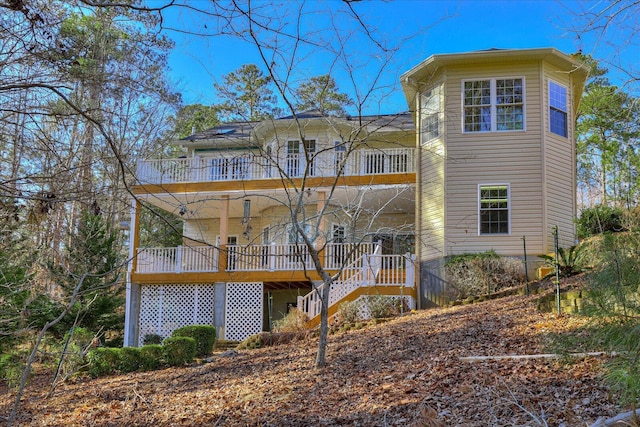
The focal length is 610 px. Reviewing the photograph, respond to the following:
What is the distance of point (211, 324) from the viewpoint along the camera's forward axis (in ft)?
57.7

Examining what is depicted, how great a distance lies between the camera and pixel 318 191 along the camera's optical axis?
17.3m

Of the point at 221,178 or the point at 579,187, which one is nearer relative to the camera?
the point at 221,178

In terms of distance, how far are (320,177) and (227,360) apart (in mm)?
6521

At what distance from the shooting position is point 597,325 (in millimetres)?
5109

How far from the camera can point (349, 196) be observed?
56.5 feet

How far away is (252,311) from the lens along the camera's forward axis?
17.4 meters

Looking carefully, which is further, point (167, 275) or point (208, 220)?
point (208, 220)

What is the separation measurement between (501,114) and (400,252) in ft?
16.7

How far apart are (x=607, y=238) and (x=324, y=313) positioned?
5.23 meters

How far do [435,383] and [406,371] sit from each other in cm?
93

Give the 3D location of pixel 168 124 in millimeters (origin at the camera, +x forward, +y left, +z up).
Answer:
(26984, 6729, 3953)

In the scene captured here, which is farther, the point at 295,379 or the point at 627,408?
the point at 295,379

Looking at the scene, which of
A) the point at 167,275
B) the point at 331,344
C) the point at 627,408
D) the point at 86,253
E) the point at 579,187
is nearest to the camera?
the point at 627,408

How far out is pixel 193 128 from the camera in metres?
24.1

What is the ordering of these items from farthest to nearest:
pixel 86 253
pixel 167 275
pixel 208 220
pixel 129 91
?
pixel 208 220 → pixel 167 275 → pixel 86 253 → pixel 129 91

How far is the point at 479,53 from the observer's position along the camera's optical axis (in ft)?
51.4

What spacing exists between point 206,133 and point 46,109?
1475 centimetres

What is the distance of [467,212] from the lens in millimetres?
15742

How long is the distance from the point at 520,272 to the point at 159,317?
10.4 meters

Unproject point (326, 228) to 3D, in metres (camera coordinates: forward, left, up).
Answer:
(18.84, -0.20, -0.47)

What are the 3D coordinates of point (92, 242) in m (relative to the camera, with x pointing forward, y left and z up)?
(16.06, 6.01, -0.77)

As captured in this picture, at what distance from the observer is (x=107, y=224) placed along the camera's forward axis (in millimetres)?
19469
